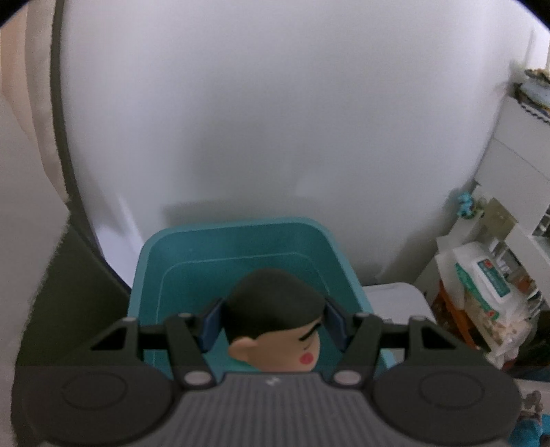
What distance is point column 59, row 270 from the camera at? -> 16.9 centimeters
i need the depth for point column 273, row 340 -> 11.6 centimeters
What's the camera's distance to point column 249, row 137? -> 26.8 centimeters
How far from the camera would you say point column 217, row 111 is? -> 24.1 centimeters
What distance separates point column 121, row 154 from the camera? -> 24.9 centimeters
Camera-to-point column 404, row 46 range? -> 20.2 centimeters
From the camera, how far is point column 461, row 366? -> 5.2 centimeters
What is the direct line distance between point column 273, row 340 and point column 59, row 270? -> 20.3 centimeters
